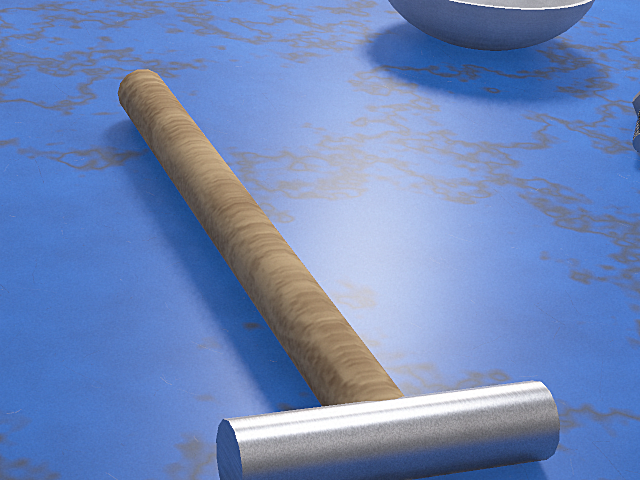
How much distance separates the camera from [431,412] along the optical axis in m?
0.458

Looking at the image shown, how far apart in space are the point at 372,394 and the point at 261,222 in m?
0.130

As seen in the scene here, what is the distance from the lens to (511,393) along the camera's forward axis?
1.546 ft

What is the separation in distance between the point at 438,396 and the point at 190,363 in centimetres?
10.2

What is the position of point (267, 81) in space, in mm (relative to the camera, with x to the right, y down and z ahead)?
(-30, -89, 805)

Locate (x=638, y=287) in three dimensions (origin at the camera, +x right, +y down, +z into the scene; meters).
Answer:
(0.136, 0.020, 0.612)

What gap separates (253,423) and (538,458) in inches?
3.97

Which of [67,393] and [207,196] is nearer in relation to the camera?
[67,393]

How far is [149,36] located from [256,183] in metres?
0.219

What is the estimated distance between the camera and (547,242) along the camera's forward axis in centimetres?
64.5

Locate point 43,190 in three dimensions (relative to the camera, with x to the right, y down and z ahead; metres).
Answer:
(-0.125, -0.022, 0.644)

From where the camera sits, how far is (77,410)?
48.6cm

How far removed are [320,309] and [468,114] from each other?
0.986 feet

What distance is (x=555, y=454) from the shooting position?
0.489 m

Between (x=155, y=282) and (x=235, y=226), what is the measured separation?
39 mm

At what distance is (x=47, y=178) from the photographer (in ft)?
2.154

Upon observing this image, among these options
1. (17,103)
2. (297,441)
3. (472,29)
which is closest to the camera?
(297,441)

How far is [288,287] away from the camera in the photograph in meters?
0.529

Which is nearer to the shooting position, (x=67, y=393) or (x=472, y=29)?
(x=67, y=393)

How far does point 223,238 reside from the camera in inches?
22.78

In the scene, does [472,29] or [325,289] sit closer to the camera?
[325,289]

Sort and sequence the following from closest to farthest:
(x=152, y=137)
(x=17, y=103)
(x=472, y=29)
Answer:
(x=152, y=137) → (x=17, y=103) → (x=472, y=29)

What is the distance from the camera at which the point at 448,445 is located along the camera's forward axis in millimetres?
456
